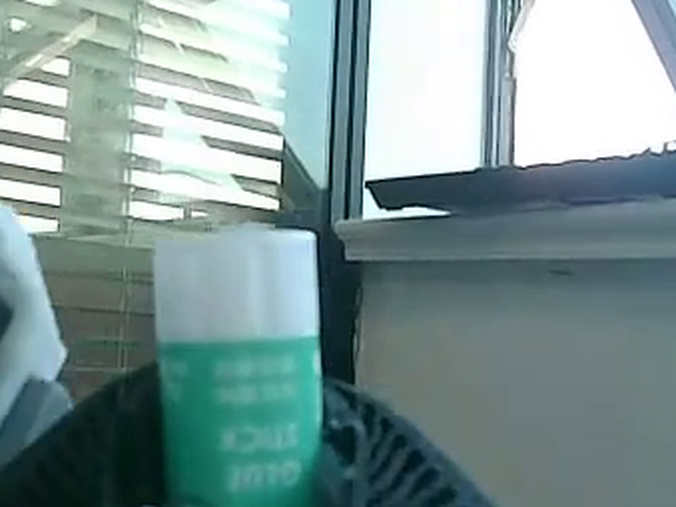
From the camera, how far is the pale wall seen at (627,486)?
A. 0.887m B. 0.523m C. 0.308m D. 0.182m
B

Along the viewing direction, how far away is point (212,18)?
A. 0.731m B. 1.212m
A

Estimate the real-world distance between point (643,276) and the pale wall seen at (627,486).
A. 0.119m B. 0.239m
A

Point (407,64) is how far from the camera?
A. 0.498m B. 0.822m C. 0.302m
B

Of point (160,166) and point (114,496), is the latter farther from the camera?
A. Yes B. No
B

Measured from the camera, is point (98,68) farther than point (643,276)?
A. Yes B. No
A

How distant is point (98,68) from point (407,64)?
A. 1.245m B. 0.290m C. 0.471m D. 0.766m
B

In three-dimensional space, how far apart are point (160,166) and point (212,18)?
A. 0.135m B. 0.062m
A

